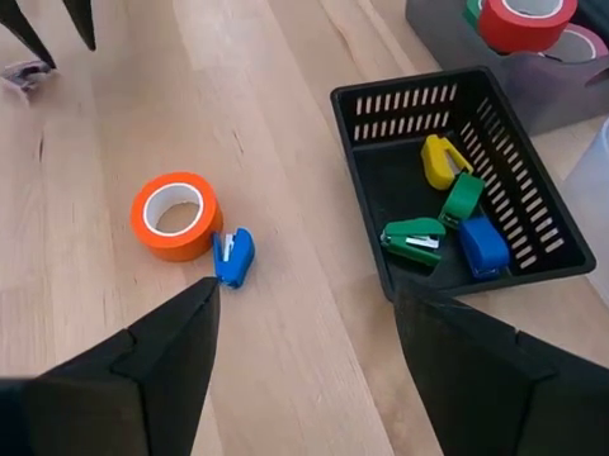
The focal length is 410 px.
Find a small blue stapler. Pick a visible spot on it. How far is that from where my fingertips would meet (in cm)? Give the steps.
Where the fingertips would meet: pixel (313, 296), depth: about 10.9 cm
Small blue stapler: pixel (232, 259), depth: about 27.2 cm
Ahead = object depth - fingertip depth = 27.2 - 10.9 = 16.3 cm
Right of the fingertips: about -3.7 cm
Down from the fingertips: about 0.3 cm
Straight-line distance = sqrt(ahead^2 + right^2 + down^2) = sqrt(16.3^2 + (-3.7)^2 + 0.3^2) = 16.7 cm
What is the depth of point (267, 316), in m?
0.27
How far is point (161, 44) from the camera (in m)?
0.40
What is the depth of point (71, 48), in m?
0.41
